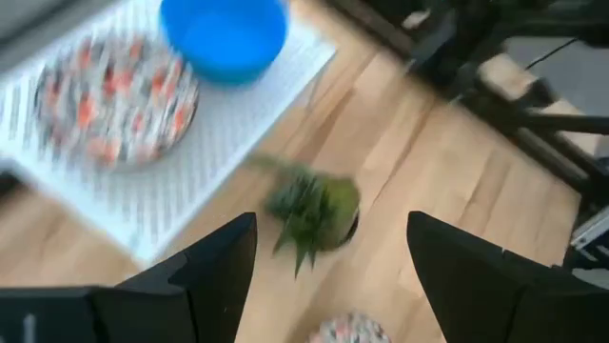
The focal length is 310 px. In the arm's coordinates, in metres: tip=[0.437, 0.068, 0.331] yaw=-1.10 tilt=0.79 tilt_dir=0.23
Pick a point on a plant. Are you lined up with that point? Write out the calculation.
Plant: pixel (311, 201)
Going straight down, the gripper lands at: (255, 288)
Gap right in the picture ≈ 0.050 m
Gap up in the picture ≈ 0.090 m
Picture right, in the arm's axes = (cos(yaw), sin(yaw)) = (cos(-1.10), sin(-1.10)) = (0.454, -0.891)
Picture up, in the arm's axes = (-sin(yaw), cos(yaw)) = (0.891, 0.454)
Move = gap right × picture right + gap up × picture up = 0.050 × (0.454, -0.891) + 0.090 × (0.891, 0.454) = (0.103, -0.004) m
New position = tip + move = (0.437, 0.068) + (0.103, -0.004) = (0.540, 0.064) m
Length of the move = √(0.103² + (-0.004)²) = 0.103 m
Lined up (within 0.02 m)? 0.103 ≥ 0.02, so no
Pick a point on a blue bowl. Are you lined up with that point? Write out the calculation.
Blue bowl: pixel (225, 32)
Going straight down, the gripper lands at: (255, 288)
Gap right in the picture ≈ -0.065 m
Gap up in the picture ≈ 0.250 m
Picture right, in the arm's axes = (cos(yaw), sin(yaw)) = (cos(-1.10), sin(-1.10)) = (0.454, -0.891)
Picture up, in the arm's axes = (-sin(yaw), cos(yaw)) = (0.891, 0.454)
Move = gap right × picture right + gap up × picture up = -0.065 × (0.454, -0.891) + 0.250 × (0.891, 0.454) = (0.193, 0.171) m
New position = tip + move = (0.437, 0.068) + (0.193, 0.171) = (0.630, 0.239) m
Length of the move = √(0.193² + 0.171²) = 0.258 m
Lined up (within 0.02 m)? 0.258 ≥ 0.02, so no
